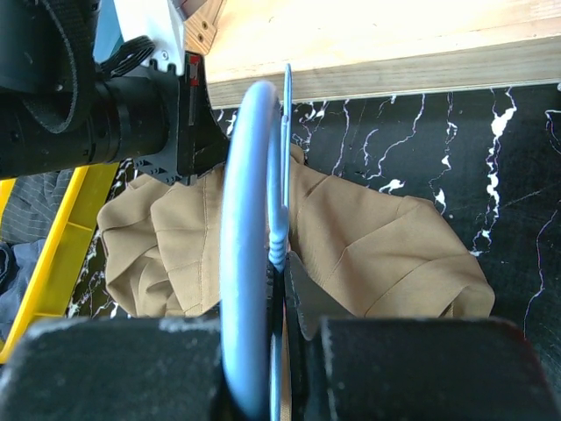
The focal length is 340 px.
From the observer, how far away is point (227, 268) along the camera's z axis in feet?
0.169

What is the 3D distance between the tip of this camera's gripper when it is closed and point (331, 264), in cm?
11.8

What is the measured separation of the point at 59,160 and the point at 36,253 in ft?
1.392

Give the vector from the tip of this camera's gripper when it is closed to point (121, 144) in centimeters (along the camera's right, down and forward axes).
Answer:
(-10.3, -6.4, 7.0)

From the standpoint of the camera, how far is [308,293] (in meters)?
0.096

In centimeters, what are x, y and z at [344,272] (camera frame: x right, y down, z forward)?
(4.5, 4.3, 25.6)

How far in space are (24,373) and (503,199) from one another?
0.304 metres

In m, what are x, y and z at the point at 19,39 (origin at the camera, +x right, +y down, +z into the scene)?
(-0.111, -0.074, 0.143)

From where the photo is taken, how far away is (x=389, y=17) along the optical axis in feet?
1.221

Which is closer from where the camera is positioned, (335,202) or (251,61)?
(335,202)

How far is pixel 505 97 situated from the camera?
289 mm

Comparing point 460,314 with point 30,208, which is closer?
point 460,314

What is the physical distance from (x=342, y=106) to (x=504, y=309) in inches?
9.57

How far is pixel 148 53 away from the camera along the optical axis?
230 millimetres

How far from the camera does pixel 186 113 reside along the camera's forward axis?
24.2 centimetres

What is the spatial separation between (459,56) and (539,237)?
154 mm

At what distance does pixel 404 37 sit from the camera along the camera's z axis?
35.4 cm

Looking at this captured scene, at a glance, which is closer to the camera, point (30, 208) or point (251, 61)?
point (251, 61)

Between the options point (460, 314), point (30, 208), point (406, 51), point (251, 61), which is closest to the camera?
point (460, 314)

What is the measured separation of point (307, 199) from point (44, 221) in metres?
0.456

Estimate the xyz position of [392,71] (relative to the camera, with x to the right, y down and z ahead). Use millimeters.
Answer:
(99, -131, 313)

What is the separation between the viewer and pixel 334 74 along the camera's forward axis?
339 millimetres

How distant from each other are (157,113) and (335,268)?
0.165 m

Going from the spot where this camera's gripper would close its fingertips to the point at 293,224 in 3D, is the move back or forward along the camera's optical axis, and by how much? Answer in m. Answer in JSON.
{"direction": "forward", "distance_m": 0.135}

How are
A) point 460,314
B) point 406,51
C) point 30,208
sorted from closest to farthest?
point 460,314 → point 406,51 → point 30,208

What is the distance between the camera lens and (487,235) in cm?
26.1

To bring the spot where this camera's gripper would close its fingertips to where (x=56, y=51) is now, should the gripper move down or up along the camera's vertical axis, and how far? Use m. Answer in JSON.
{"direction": "up", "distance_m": 0.093}
